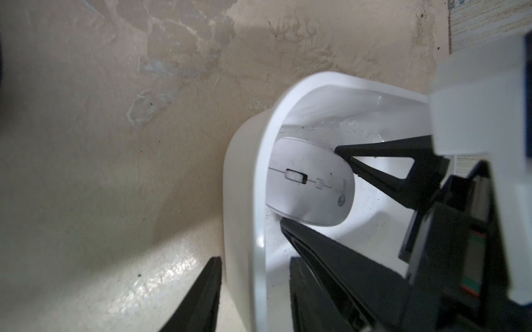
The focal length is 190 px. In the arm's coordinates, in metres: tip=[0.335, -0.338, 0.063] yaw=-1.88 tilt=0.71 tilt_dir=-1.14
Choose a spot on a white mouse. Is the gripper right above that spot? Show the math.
White mouse: pixel (311, 178)
Spot straight below the gripper: (228, 239)
Gap right in the image ≈ 0.069 m
Gap up in the image ≈ 0.036 m
Image right, in the arm's axes = (cos(yaw), sin(yaw)) = (cos(-1.88), sin(-1.88)) = (-0.304, -0.953)
Image up, in the arm's axes = (-sin(yaw), cos(yaw)) = (0.953, -0.304)
Move = gap right · image right + gap up · image up = 0.069 · (-0.304, -0.953) + 0.036 · (0.953, -0.304) = (0.013, -0.077) m
Target = tip + move = (0.335, -0.338) + (0.013, -0.077) = (0.348, -0.415) m
Distance to move = √(0.013² + (-0.077)²) = 0.078 m
Lined up (within 0.02 m)? 0.078 ≥ 0.02, so no
